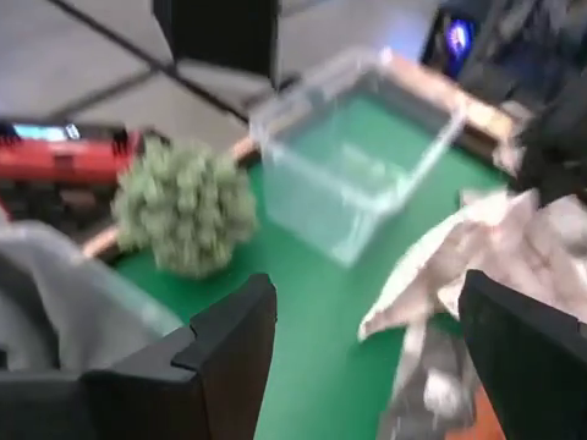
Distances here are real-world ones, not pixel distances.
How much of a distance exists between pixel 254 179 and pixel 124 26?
87.91 inches

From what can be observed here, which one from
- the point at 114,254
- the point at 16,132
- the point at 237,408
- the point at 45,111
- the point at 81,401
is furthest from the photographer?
the point at 45,111

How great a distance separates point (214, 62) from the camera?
81.14 inches

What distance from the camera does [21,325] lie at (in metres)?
0.264

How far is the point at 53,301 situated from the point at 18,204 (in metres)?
1.244

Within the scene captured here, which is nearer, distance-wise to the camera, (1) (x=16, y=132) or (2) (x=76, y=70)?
(1) (x=16, y=132)

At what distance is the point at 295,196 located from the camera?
469 millimetres

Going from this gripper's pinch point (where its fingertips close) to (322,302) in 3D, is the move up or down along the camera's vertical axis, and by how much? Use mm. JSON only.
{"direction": "down", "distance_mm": 80}

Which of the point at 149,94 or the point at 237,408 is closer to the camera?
the point at 237,408

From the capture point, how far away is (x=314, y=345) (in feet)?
1.451

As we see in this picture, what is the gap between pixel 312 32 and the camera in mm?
2507

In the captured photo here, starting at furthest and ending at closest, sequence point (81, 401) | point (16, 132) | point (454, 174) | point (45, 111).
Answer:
1. point (45, 111)
2. point (16, 132)
3. point (454, 174)
4. point (81, 401)

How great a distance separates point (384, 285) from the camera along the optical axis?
49.6cm

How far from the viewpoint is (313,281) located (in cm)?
49.4

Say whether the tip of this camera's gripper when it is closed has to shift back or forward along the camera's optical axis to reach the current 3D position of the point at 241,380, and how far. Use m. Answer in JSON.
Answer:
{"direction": "back", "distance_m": 0.030}

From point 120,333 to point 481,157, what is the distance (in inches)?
24.56

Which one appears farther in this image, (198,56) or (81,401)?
(198,56)

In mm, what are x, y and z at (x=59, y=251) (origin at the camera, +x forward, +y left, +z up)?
(314, 175, -24)

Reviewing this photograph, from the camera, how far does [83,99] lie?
193.0cm

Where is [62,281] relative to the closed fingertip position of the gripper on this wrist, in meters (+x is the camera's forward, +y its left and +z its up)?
(0.181, 0.179, -0.023)

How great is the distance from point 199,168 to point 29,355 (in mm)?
213

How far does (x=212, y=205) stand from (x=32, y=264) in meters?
0.156

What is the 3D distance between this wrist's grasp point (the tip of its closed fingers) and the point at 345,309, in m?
0.378

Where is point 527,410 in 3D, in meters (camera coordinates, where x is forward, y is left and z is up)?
(0.071, -0.045, -0.036)

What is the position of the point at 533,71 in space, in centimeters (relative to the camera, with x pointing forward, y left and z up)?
(223.6, -143.8, 89.1)

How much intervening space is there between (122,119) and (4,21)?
103.4 centimetres

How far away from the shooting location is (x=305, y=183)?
440 mm
